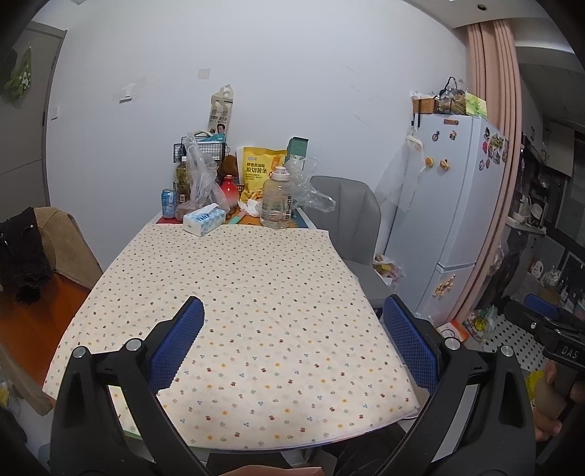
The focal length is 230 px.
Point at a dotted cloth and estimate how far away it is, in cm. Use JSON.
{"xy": [291, 361], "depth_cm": 33.8}
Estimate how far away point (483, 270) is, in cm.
110.7
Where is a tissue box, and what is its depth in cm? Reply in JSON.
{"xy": [197, 223], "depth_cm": 68.5}
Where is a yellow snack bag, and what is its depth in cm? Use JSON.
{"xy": [260, 161], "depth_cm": 97.8}
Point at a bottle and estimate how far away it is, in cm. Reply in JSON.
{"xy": [277, 189], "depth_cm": 80.4}
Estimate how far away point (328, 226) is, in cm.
126.1
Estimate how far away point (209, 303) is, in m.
0.438
